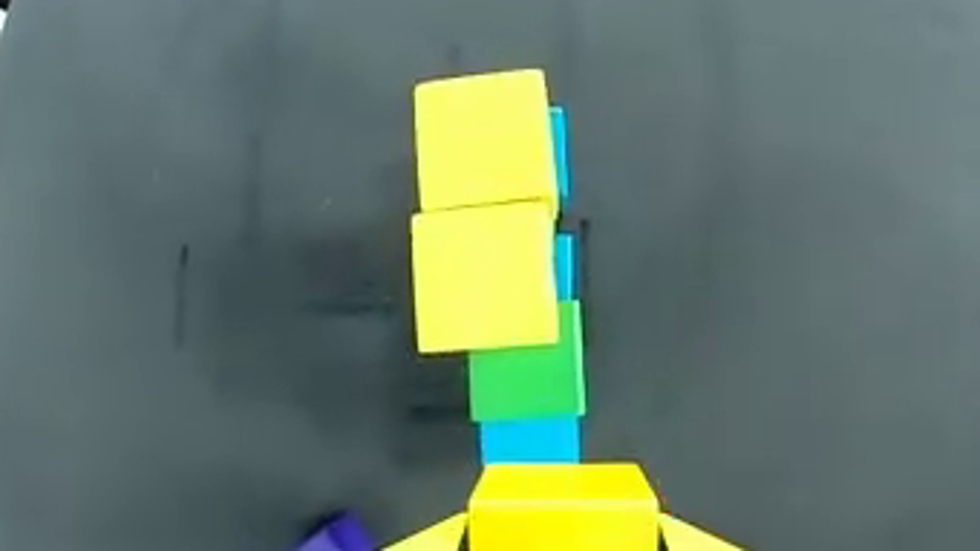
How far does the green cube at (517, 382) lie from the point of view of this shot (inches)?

Roughly 6 in from the viewpoint.

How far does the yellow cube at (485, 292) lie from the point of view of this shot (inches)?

Roughly 5 in from the viewpoint.

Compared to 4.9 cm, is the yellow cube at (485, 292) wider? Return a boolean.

false

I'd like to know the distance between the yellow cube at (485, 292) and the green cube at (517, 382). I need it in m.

My estimate is 0.04 m.

